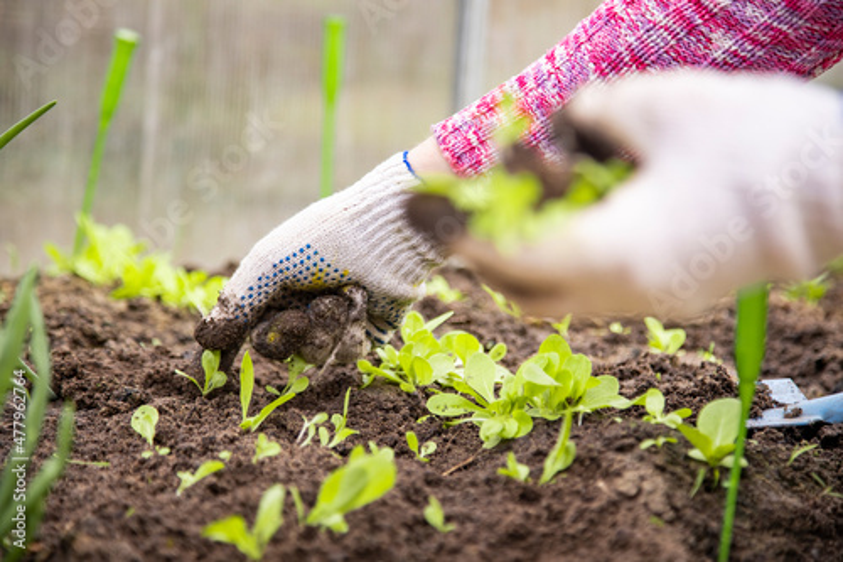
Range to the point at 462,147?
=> ~80.4 centimeters
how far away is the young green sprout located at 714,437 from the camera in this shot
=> ~71.5 centimeters
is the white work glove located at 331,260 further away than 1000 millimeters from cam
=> Nope
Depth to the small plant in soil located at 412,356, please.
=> ~84.8 centimeters
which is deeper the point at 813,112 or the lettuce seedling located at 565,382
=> The lettuce seedling located at 565,382
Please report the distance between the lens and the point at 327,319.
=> ~83.9 centimeters
